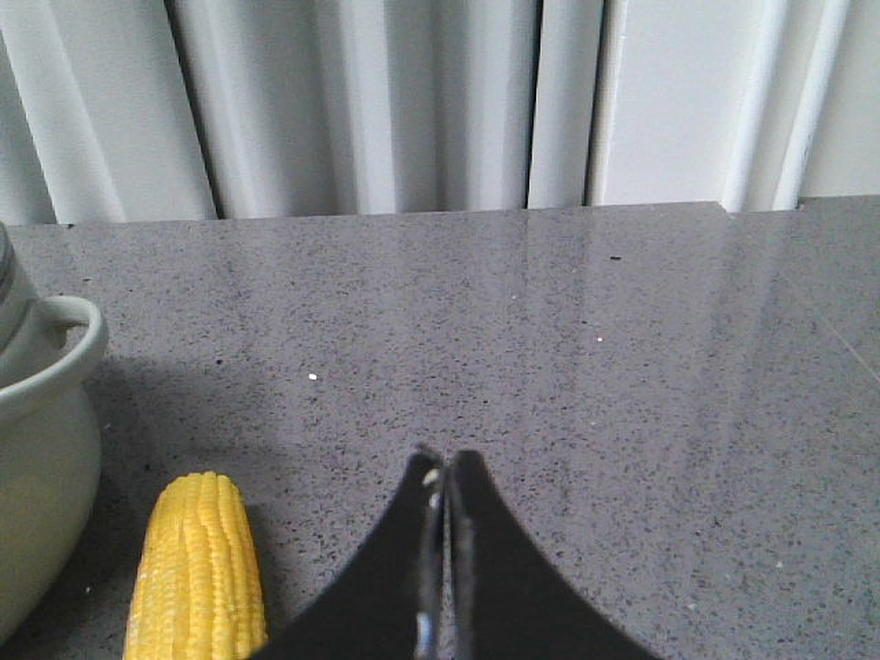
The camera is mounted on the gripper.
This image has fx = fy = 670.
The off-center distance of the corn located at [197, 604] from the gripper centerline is 88 millimeters left.
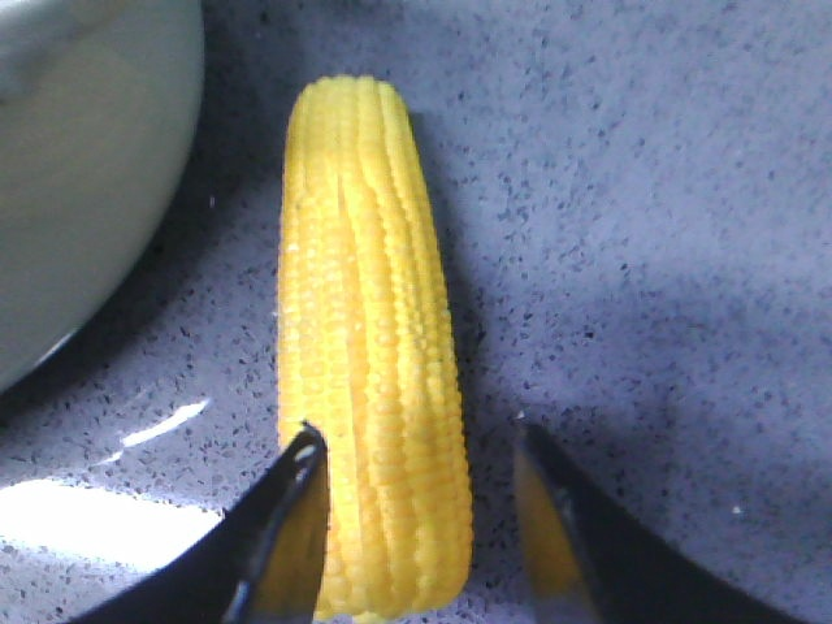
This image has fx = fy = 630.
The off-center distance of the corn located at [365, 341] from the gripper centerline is 14 millimeters left.
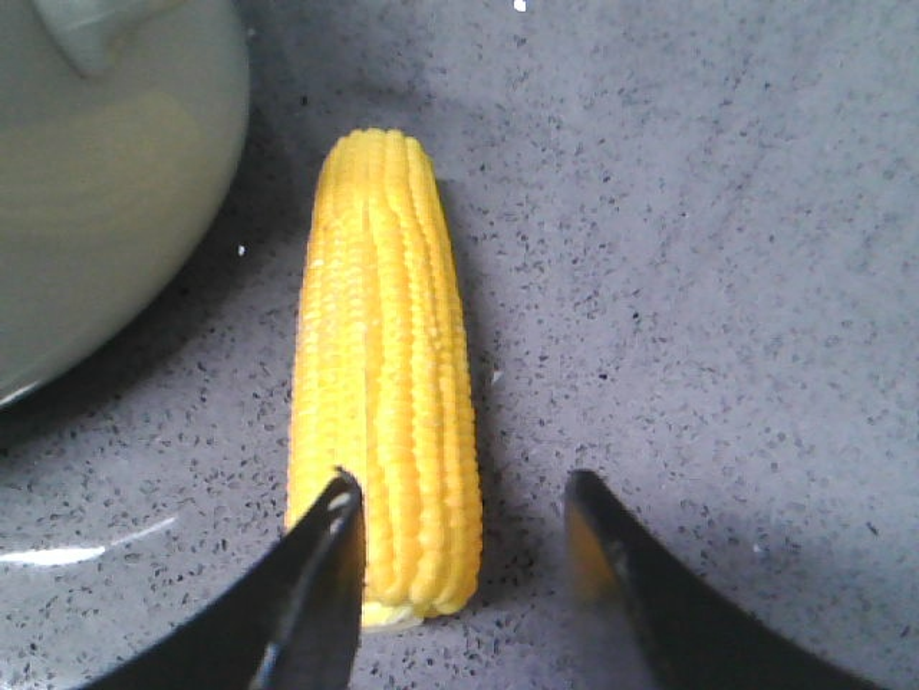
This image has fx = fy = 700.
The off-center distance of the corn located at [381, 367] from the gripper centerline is 22 millimeters left.
